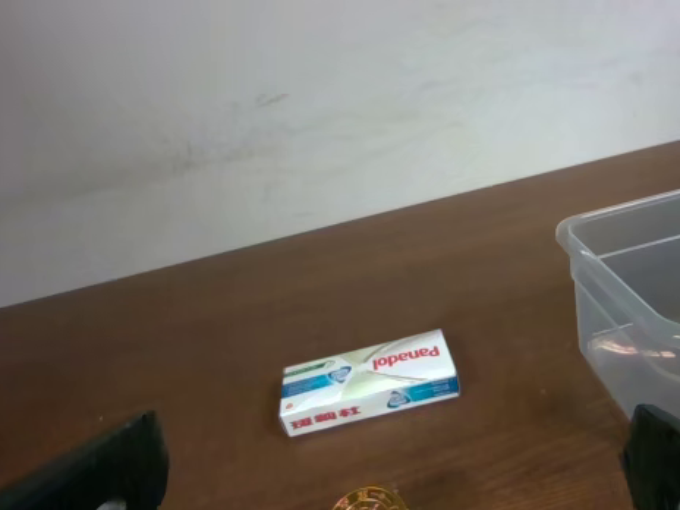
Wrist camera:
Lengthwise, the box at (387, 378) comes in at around 122 millimeters.
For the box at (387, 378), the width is 48 millimeters.
